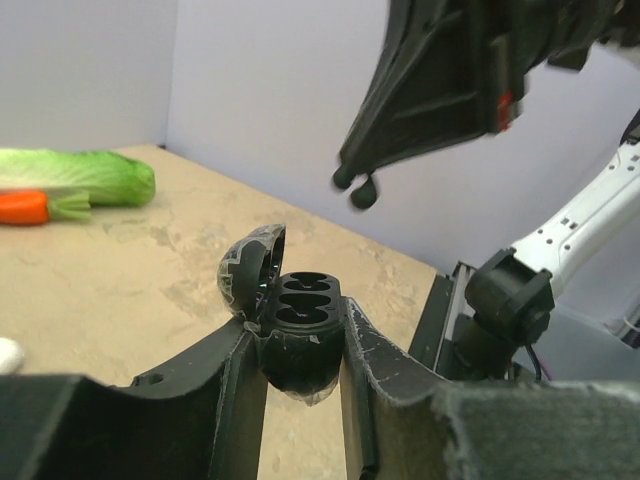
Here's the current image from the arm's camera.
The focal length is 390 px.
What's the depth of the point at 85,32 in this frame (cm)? Roughly 66.3 centimetres from the viewpoint.
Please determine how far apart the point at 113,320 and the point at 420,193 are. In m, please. I get 0.556 metres.
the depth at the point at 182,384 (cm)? The camera is 6.9 centimetres from the point at 182,384.
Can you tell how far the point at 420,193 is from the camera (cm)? The point at 420,193 sits about 74.6 centimetres away.
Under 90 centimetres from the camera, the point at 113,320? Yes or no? Yes.
